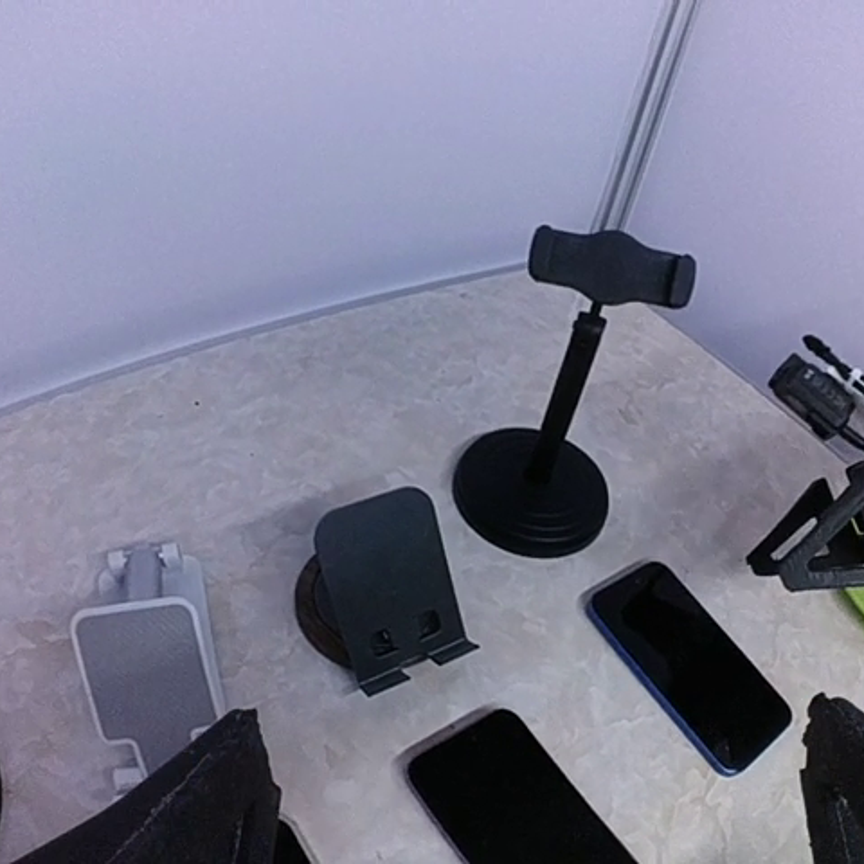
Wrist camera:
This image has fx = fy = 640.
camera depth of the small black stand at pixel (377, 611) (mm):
317
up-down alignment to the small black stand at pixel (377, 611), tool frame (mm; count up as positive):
-136
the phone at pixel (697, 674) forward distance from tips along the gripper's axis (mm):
203
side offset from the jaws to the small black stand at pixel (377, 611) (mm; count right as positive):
-80
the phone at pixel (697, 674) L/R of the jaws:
right
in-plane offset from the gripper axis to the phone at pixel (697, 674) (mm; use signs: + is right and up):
105, -210
